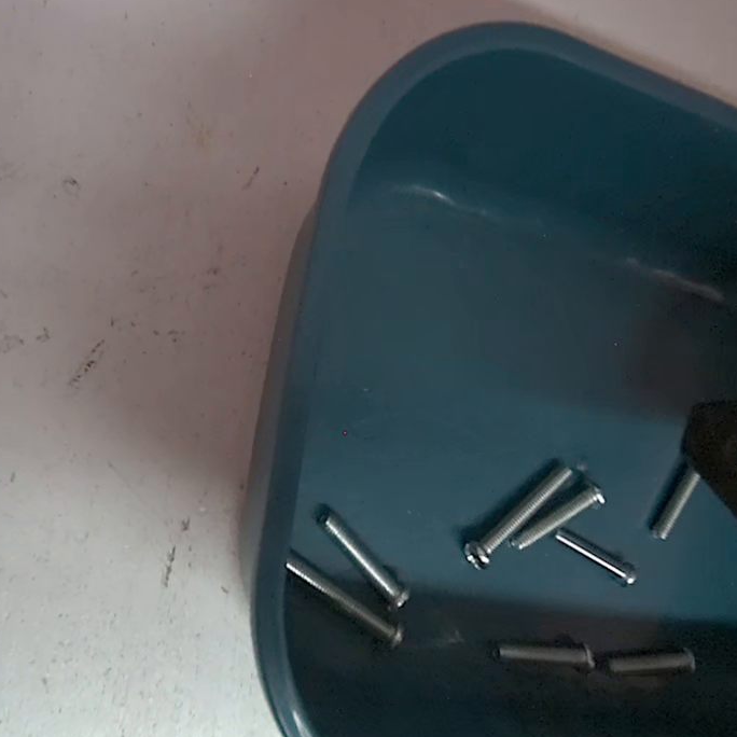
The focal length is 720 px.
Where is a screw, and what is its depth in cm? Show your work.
Location: (553, 484)
Edge pixels: (470, 561), (566, 465)
Size in pixels = √((566 - 470)² + (561 - 465)²) = 136 px
Real size ≈ 4.4 cm
Depth = focal length × real size / size in pixels = 720 × 4.4 / 136 = 23.3 cm
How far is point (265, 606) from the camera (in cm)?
13.8
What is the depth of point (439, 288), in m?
0.220
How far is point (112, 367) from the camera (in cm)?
19.1
